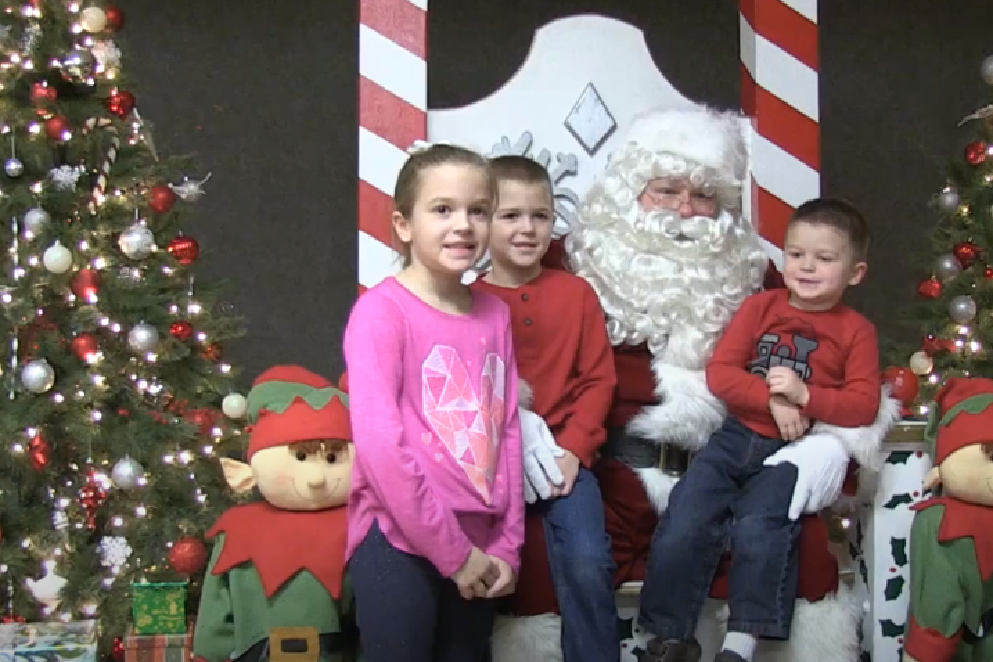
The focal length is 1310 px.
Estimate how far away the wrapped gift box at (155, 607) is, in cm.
354.5
